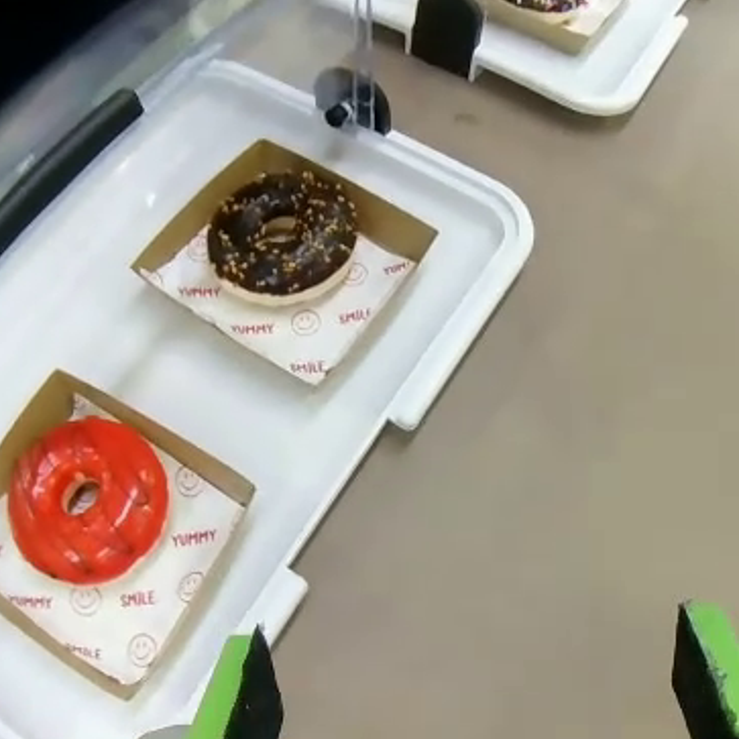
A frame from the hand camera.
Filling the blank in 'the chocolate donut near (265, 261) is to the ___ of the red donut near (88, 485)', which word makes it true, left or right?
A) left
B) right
B
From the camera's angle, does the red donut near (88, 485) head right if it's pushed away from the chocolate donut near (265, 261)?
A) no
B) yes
A
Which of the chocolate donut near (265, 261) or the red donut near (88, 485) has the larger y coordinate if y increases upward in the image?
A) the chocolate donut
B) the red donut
A
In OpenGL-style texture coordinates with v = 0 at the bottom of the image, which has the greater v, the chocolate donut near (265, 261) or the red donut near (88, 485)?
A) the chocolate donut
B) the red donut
A
